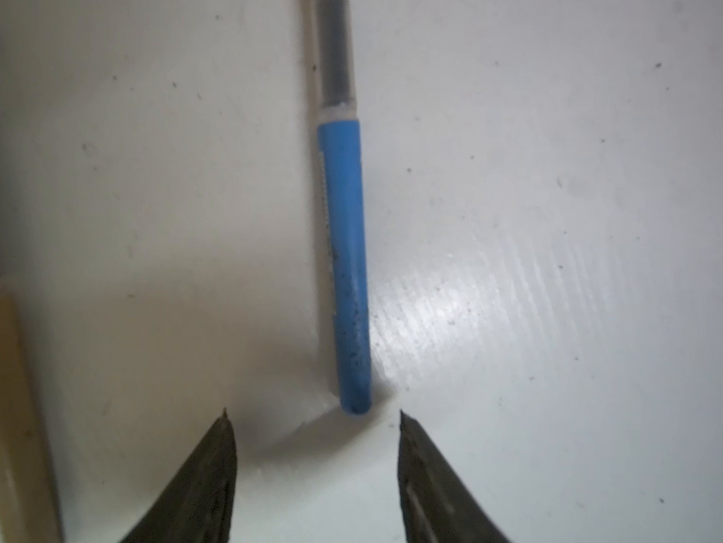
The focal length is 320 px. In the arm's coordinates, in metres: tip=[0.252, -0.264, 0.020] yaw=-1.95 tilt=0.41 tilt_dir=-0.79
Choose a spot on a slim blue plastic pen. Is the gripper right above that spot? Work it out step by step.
Slim blue plastic pen: at (344, 267)
Spot straight below the gripper: (309, 418)
Error right in the image ≈ 0.008 m
Error up in the image ≈ 0.047 m
Image right, in the arm's axes = (cos(yaw), sin(yaw)) = (cos(-1.95), sin(-1.95)) = (-0.370, -0.929)
Image up, in the arm's axes = (-sin(yaw), cos(yaw)) = (0.929, -0.370)
Move = error right * image right + error up * image up = 0.008 * (-0.370, -0.929) + 0.047 * (0.929, -0.370) = (0.041, -0.025) m
Goal = tip + move = (0.252, -0.264) + (0.041, -0.025) = (0.293, -0.289) m
Distance to move = sqrt(0.041^2 + (-0.025)^2) = 0.048 m
Lined up (within 0.02 m)? 0.048 >= 0.02, so no
